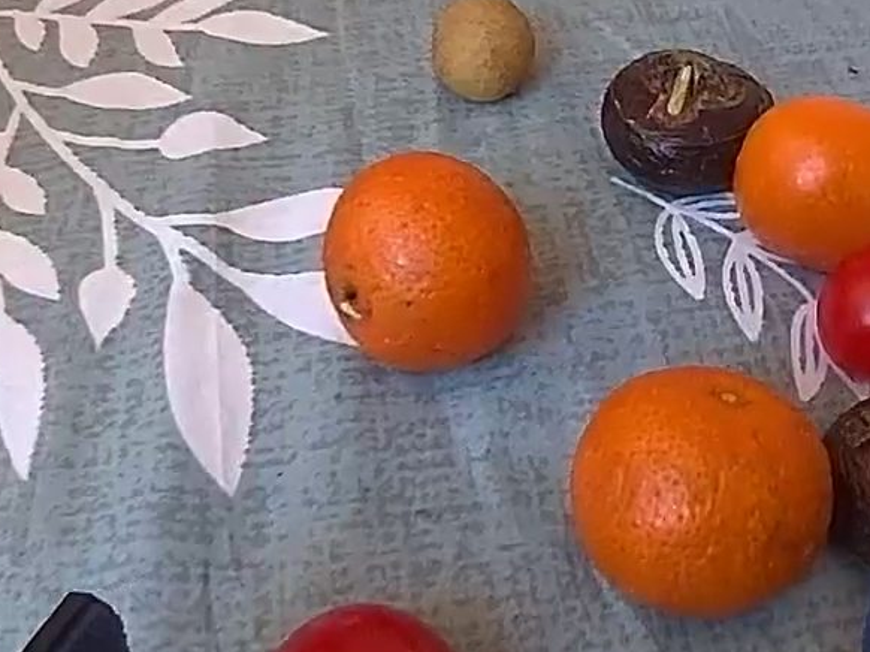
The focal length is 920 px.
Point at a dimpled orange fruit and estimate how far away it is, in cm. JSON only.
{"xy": [698, 479], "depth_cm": 12.2}
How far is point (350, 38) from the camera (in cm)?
25.0
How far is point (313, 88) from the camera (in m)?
0.234
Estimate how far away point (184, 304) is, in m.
0.185
